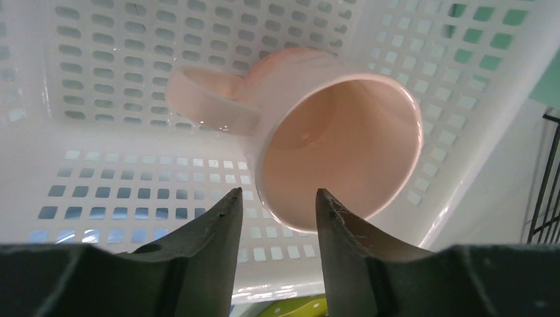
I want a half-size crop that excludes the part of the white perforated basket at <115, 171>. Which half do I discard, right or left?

left

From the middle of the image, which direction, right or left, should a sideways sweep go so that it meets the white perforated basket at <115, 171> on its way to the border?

left

